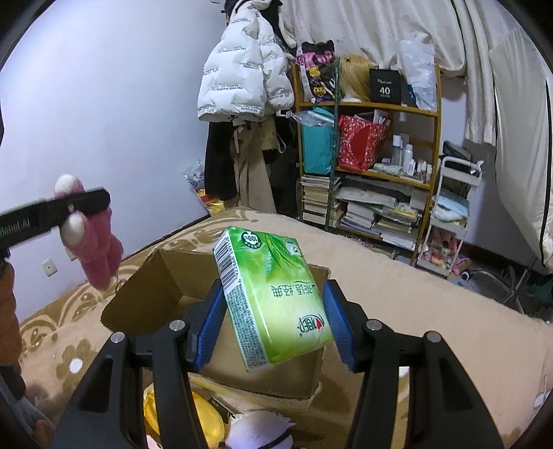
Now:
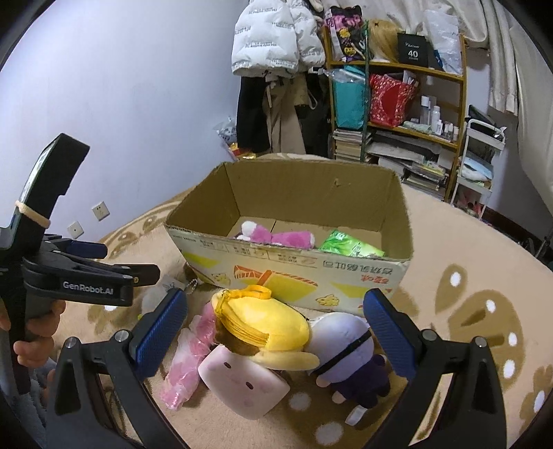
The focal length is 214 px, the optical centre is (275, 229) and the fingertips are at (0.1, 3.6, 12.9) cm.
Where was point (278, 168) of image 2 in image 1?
[211, 258]
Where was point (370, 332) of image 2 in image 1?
[286, 435]
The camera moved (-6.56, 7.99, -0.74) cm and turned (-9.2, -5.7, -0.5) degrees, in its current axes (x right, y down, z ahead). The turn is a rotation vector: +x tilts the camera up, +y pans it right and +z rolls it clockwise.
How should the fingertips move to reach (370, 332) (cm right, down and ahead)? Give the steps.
Same point in image 1: (286, 435)
Lens distortion: too large to triangulate
Depth: about 17.2 cm
Right of the camera: about 9.1 cm
Down from the camera: about 9.8 cm
From the fingertips = (right, down, depth) - fingertips = (9.1, 9.8, 17.2) - (0.1, 3.6, 12.9) = (9.0, 6.2, 4.3) cm
Between the fingers? no
